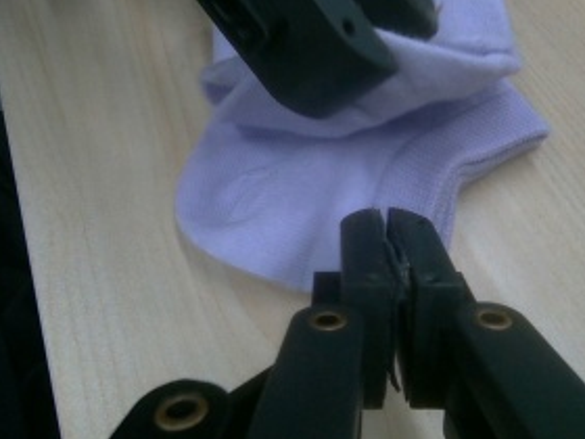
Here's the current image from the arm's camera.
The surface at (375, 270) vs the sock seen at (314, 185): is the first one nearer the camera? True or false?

True

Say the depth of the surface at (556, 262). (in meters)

About 0.112 m

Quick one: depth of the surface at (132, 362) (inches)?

About 4.7 in

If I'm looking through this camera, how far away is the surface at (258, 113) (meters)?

About 0.106 m

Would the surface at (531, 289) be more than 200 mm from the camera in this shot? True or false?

False

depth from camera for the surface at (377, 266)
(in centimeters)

About 7.3 cm

